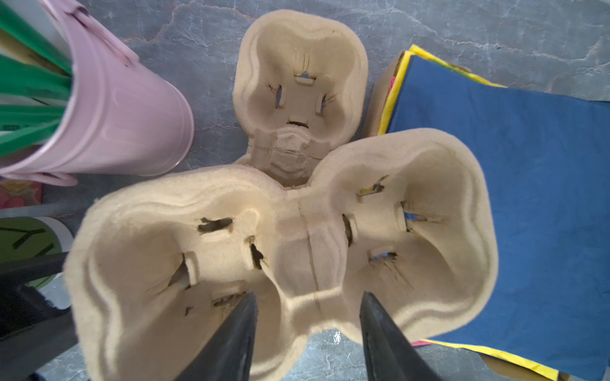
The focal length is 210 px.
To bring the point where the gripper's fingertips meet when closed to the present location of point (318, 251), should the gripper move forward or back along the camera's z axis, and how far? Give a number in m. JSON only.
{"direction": "forward", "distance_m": 0.018}

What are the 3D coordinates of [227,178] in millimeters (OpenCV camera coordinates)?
(-40, -2, 105)

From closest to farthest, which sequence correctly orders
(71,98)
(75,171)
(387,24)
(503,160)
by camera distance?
(71,98)
(75,171)
(503,160)
(387,24)

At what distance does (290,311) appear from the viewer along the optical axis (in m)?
0.107

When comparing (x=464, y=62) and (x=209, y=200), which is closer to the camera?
(x=209, y=200)

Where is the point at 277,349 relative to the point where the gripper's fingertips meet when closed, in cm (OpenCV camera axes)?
(-1.4, 2.7, 1.3)

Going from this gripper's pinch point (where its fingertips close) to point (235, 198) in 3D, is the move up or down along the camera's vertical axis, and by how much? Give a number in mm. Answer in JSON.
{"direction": "up", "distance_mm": 43}

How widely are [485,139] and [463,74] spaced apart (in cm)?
5.0

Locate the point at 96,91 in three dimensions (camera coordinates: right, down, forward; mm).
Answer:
(-112, -45, 113)

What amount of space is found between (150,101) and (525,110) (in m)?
0.281

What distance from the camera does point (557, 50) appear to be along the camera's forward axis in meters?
0.228

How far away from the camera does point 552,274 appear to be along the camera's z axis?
174 mm

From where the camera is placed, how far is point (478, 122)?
0.165 meters

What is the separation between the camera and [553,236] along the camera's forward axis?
0.173 m

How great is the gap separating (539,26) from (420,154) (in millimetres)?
250

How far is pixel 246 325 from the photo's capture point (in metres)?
0.079

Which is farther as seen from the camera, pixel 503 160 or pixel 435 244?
pixel 503 160

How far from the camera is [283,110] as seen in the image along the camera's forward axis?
0.689 ft

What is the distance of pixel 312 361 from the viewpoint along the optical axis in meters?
0.226

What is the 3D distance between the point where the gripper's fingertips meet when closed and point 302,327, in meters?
0.021

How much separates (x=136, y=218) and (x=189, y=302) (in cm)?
6.1

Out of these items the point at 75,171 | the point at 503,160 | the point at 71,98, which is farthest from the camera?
the point at 503,160

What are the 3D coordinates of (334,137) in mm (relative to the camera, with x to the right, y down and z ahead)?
(21, -34, 170)

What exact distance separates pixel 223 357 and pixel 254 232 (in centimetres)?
7.4

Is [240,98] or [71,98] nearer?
[71,98]

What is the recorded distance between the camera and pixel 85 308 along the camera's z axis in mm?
93

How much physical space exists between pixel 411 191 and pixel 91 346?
0.188 meters
